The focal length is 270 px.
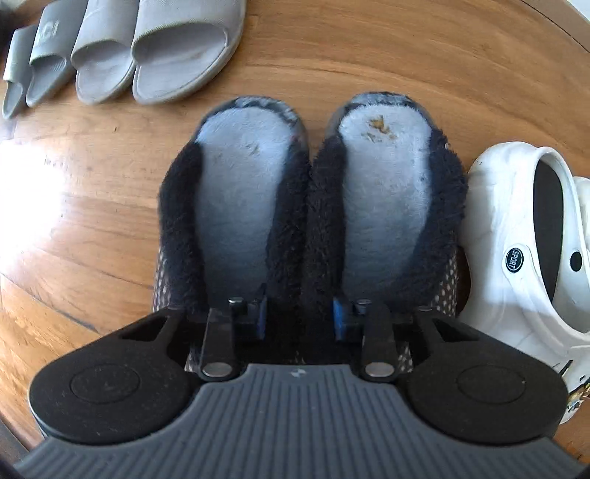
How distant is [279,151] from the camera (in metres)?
0.147

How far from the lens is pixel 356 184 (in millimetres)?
141

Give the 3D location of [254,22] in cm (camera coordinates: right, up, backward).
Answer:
(-4.3, 20.8, -19.3)

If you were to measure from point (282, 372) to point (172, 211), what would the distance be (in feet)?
0.358

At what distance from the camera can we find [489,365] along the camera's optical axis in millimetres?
52

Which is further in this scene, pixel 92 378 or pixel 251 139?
pixel 251 139

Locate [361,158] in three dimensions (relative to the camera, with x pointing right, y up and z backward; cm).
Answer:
(3.4, 4.6, -14.4)

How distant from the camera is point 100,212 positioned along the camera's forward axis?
21.1 centimetres

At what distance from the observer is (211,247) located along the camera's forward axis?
0.137m

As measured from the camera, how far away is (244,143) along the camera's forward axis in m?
0.149

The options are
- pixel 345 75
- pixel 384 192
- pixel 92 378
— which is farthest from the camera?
pixel 345 75

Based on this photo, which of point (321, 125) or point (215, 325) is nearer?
point (215, 325)

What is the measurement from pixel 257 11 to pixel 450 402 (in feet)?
1.004

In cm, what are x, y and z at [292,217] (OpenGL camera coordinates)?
(-0.4, 1.3, -13.8)

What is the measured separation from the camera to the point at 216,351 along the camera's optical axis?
6.5 cm

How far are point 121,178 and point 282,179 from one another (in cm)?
17.0

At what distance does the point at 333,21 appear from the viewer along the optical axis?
188mm

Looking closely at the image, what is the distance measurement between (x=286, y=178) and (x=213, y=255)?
0.184 ft

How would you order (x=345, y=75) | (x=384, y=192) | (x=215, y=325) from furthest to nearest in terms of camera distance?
1. (x=345, y=75)
2. (x=384, y=192)
3. (x=215, y=325)

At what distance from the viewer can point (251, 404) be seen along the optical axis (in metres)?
0.047

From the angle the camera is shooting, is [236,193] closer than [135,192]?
Yes

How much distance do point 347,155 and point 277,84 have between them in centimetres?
10.6

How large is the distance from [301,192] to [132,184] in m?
0.166
